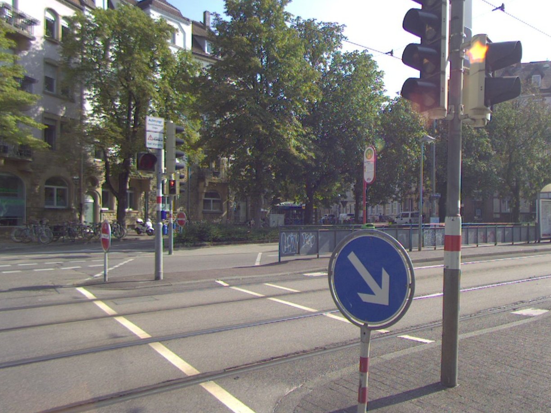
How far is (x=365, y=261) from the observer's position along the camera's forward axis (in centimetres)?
302

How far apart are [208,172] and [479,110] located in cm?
3995

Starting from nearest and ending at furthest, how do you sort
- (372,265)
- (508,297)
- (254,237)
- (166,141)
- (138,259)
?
(372,265), (508,297), (166,141), (138,259), (254,237)

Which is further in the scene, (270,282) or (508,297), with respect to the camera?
(270,282)

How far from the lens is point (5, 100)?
2041 centimetres

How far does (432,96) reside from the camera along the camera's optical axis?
341 cm

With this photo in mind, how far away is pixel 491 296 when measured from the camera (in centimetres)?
737

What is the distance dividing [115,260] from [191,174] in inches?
1111

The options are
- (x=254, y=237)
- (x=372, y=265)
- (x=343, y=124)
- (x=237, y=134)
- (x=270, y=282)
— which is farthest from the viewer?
(x=343, y=124)

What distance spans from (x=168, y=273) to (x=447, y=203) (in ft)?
163

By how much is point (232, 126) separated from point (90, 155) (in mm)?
14323

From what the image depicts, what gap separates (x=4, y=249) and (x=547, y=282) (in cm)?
1858

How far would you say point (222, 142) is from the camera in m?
24.1

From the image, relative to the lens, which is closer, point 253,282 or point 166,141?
point 253,282

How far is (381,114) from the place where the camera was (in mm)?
26473

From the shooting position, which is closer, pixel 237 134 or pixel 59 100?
pixel 237 134

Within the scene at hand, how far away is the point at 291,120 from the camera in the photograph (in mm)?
25013

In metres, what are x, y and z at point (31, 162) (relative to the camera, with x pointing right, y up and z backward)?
(-14.94, 2.61, -28.65)

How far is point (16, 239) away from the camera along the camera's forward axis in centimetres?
2213

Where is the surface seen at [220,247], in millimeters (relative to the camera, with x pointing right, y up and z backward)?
(-2271, -1650, -18749)

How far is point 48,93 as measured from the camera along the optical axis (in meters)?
29.9

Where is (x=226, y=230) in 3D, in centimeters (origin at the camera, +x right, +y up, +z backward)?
(-230, -113, -2141)

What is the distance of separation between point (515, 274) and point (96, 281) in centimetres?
925
